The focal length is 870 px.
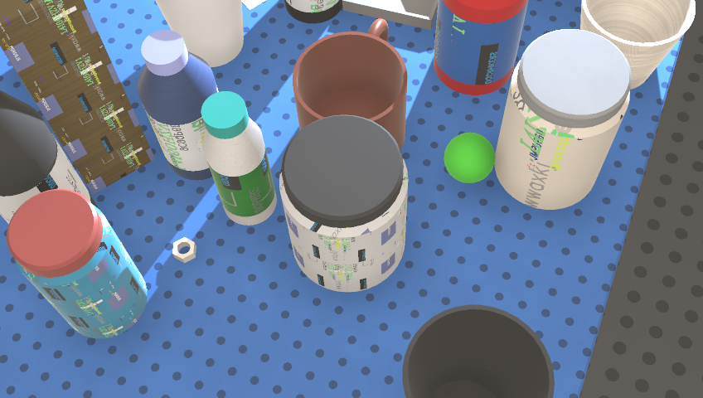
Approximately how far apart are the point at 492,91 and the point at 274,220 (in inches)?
8.48

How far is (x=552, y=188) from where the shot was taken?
0.65m

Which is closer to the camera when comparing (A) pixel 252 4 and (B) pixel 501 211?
(B) pixel 501 211

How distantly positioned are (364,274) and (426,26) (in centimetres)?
25.7

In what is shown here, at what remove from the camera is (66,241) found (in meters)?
0.54

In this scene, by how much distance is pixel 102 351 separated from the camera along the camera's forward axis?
64.1 cm

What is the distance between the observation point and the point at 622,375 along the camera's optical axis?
4.259 feet

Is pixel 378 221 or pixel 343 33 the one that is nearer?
pixel 378 221

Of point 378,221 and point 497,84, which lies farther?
point 497,84

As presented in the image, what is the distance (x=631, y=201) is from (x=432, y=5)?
9.78 inches

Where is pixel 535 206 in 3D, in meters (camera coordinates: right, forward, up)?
(0.143, 0.675, -0.005)

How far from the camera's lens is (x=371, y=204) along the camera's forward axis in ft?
1.82

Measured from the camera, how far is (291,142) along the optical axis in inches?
22.80

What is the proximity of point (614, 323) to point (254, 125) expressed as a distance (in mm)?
902

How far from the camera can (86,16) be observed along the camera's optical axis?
55.6 cm

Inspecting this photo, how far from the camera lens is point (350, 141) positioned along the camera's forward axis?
0.58 m

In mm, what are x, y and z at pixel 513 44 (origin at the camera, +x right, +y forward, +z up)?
(129, 693, 123)
